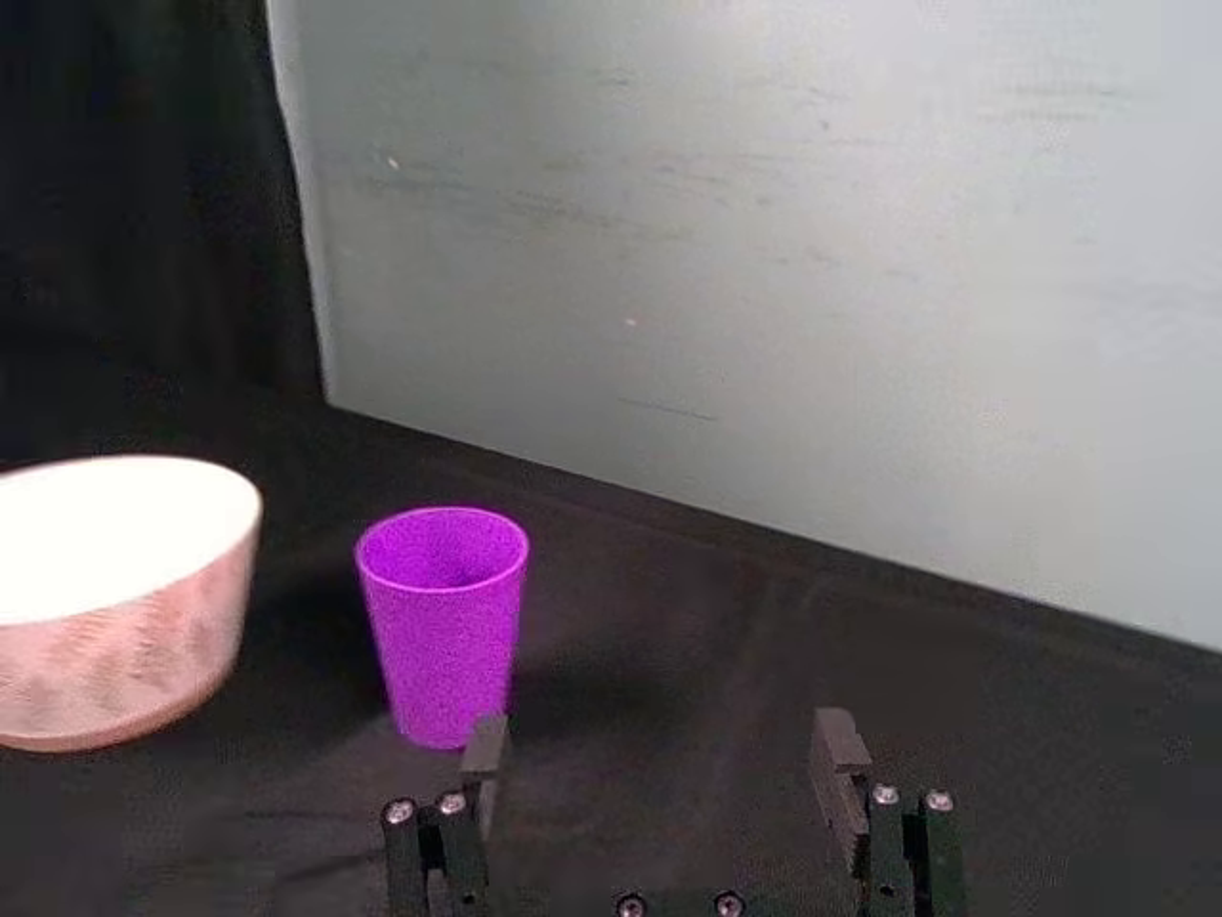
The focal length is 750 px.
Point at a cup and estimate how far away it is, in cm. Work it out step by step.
Pixel: (443, 568)
Opposite edges: (442, 509), (442, 747)
Size in pixels = 747 − 509 = 238 px
Actual size ≈ 9.7 cm
Depth = focal length × actual size ÷ size in pixels = 750 × 9.7 ÷ 238 = 30.6 cm
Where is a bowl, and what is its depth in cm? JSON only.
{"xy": [125, 549], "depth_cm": 35.4}
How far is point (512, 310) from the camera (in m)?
0.88
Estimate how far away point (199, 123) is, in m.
0.87
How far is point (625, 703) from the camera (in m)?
0.35
